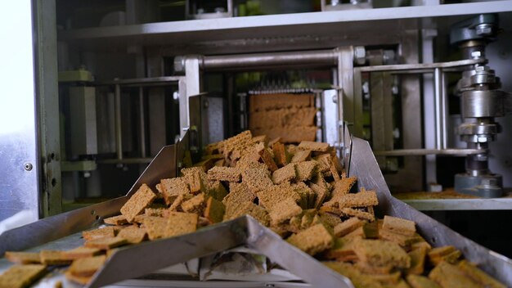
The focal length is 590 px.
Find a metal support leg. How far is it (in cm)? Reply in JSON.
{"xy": [189, 90], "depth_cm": 88.7}
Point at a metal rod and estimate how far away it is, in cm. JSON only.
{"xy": [270, 60], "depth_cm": 87.7}
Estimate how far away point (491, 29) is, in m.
0.830
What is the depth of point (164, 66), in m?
0.975
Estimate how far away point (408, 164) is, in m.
0.925
